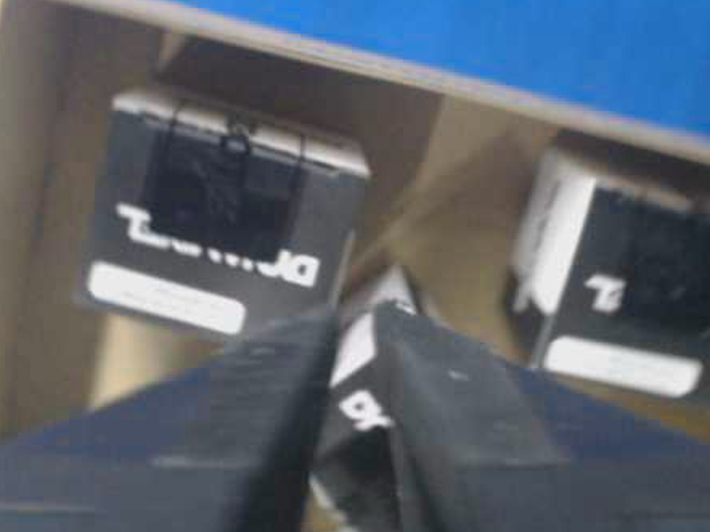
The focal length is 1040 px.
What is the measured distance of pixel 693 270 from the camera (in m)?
0.239

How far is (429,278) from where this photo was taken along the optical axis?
0.291m

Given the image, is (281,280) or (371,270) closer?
(281,280)

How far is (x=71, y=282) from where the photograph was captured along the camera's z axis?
29.0cm

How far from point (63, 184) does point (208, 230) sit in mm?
69

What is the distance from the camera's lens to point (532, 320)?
0.255m

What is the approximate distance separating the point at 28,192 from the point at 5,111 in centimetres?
4.1

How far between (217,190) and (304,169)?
0.020 meters

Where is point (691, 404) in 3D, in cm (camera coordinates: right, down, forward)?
(8.1, 3.3, 25.0)

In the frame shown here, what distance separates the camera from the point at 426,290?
291 millimetres

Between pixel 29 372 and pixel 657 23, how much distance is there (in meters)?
0.196

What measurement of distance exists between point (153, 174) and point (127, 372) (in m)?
0.086

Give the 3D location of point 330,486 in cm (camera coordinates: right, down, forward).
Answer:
(-0.6, 5.3, 25.0)

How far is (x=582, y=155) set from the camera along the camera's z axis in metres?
0.270

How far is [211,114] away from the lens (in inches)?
9.53

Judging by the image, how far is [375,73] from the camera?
218 mm

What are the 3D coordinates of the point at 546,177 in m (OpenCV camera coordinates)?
(0.049, -0.023, 0.271)

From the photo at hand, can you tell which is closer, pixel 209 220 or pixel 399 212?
pixel 209 220

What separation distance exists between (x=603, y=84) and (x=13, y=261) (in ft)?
0.527

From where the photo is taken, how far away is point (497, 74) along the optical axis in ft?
0.910
